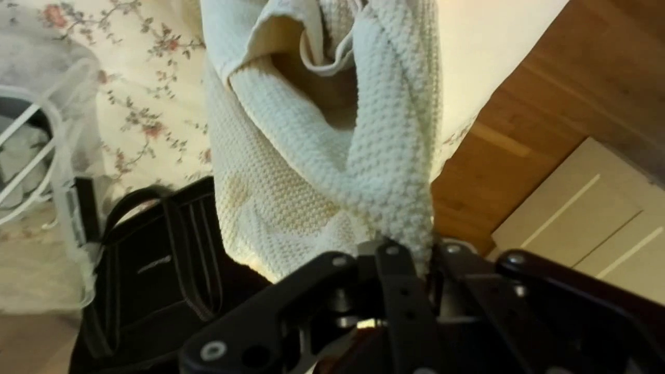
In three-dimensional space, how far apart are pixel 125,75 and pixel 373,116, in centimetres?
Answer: Looks like 68.4 centimetres.
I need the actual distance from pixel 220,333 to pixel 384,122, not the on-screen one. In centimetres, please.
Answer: ~10.4 centimetres
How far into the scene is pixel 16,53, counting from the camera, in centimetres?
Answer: Maybe 64.5 centimetres.
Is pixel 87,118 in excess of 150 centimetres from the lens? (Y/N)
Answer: N.
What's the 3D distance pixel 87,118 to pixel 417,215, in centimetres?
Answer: That's roughly 76.8 centimetres.
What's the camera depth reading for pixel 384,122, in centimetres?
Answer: The camera is 15.8 centimetres from pixel 384,122.
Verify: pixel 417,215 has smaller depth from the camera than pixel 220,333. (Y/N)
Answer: N.
